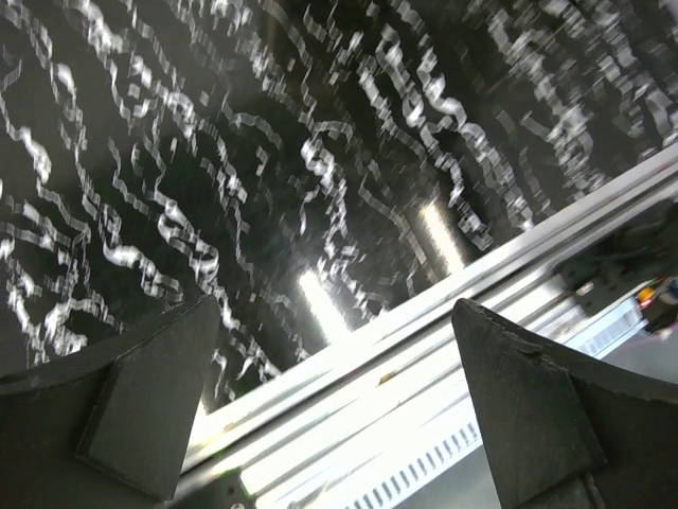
Question: If I'm looking through this camera, how far away is the alu rail at 250,413?
Answer: That's 15.8 in.

Question: For alignment with the alu rail at 250,413, what lateral step should the arm take?
Answer: I'd say 3.4 in to the left.

